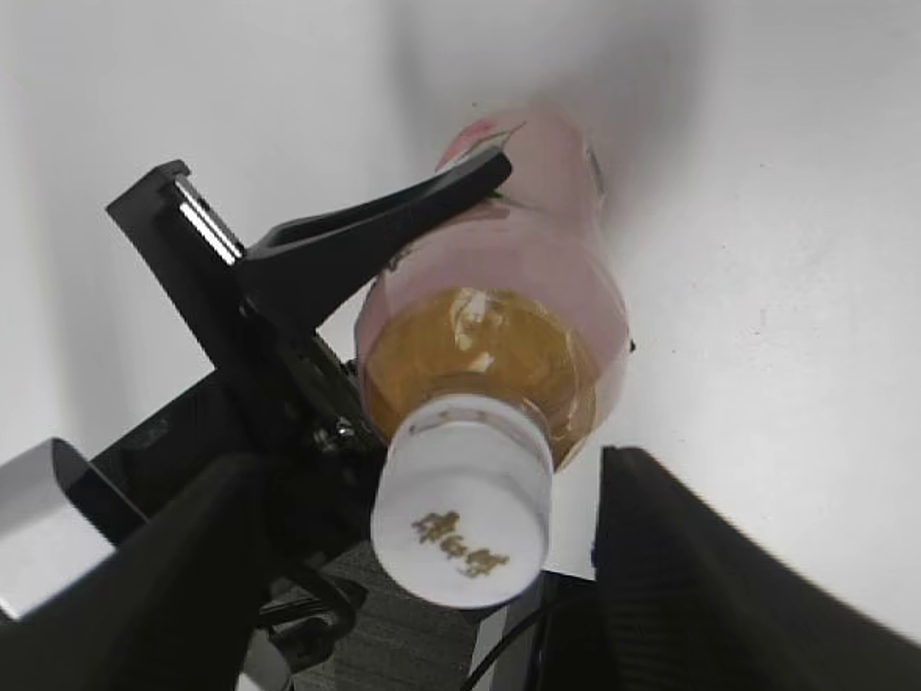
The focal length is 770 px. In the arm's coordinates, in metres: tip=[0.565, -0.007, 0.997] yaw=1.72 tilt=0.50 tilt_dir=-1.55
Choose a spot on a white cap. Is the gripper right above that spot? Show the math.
White cap: at (460, 516)
Spot straight below the gripper: (484, 451)
Gap right in the image ≈ 0.000 m
Gap up in the image ≈ -0.010 m
Image right, in the arm's axes = (cos(yaw), sin(yaw)) = (cos(1.72), sin(1.72)) = (-0.149, 0.989)
Image up, in the arm's axes = (-sin(yaw), cos(yaw)) = (-0.989, -0.149)
Move = gap right × image right + gap up × image up = 0.000 × (-0.149, 0.989) + (-0.010) × (-0.989, -0.149) = (0.010, 0.001) m
Goal = tip + move = (0.565, -0.007) + (0.010, 0.001) = (0.575, -0.006) m
Distance to move = √(0.010² + 0.001²) = 0.010 m
Lined up (within 0.02 m)? 0.010 < 0.02, so yes
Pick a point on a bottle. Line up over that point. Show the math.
Bottle: at (491, 332)
Spot straight below the gripper: (484, 451)
Gap right in the image ≈ -0.015 m
Gap up in the image ≈ 0.008 m
Image right, in the arm's axes = (cos(yaw), sin(yaw)) = (cos(1.72), sin(1.72)) = (-0.149, 0.989)
Image up, in the arm's axes = (-sin(yaw), cos(yaw)) = (-0.989, -0.149)
Move = gap right × image right + gap up × image up = -0.015 × (-0.149, 0.989) + 0.008 × (-0.989, -0.149) = (-0.006, -0.016) m
Goal = tip + move = (0.565, -0.007) + (-0.006, -0.016) = (0.559, -0.023) m
Distance to move = √((-0.006)² + (-0.016)²) = 0.017 m
Lined up before moving (within 0.02 m)? 0.017 < 0.02, so yes
